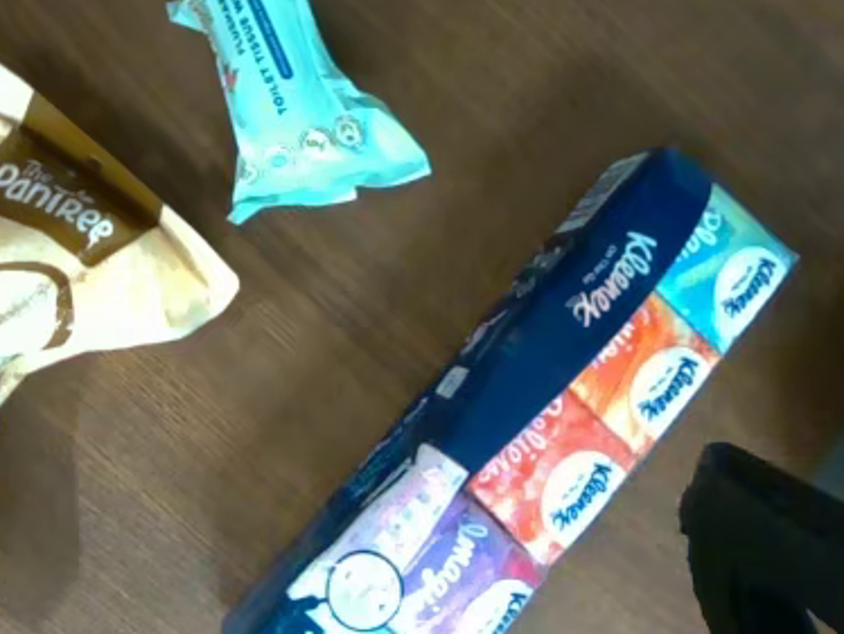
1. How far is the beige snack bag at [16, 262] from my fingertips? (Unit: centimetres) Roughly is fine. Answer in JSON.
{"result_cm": 20}
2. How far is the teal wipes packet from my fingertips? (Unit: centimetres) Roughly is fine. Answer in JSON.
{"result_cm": 21}
